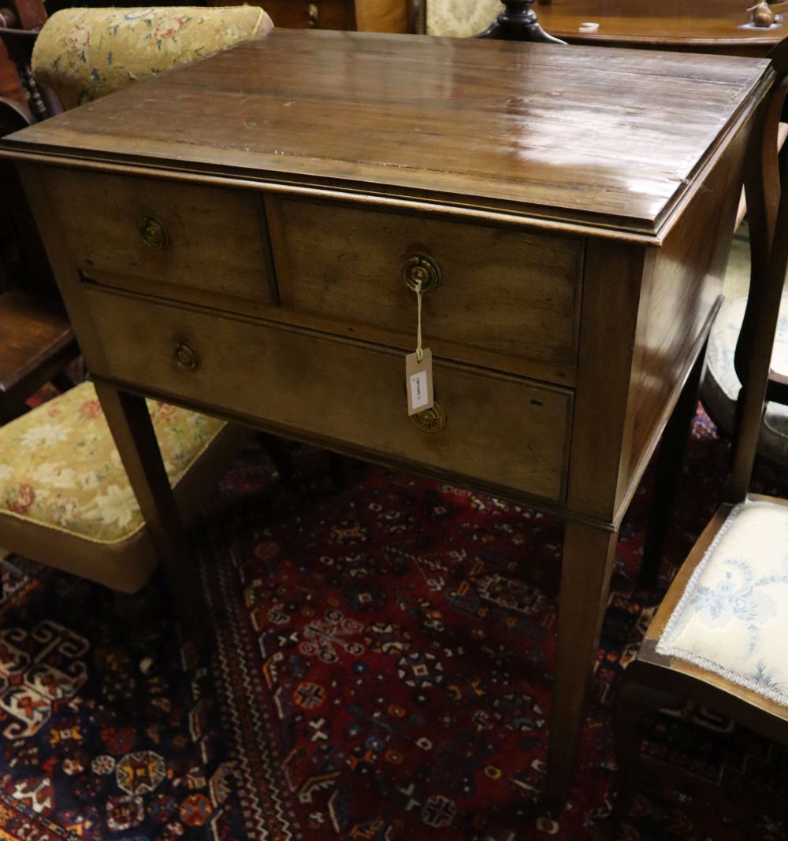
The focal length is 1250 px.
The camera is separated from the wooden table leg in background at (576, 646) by 1.78 metres.
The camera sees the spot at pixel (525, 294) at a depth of 1.50 metres.
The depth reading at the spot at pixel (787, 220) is 1.69 metres.
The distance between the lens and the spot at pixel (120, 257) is 1.80 metres.
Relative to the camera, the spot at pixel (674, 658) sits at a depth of 1.70 metres.
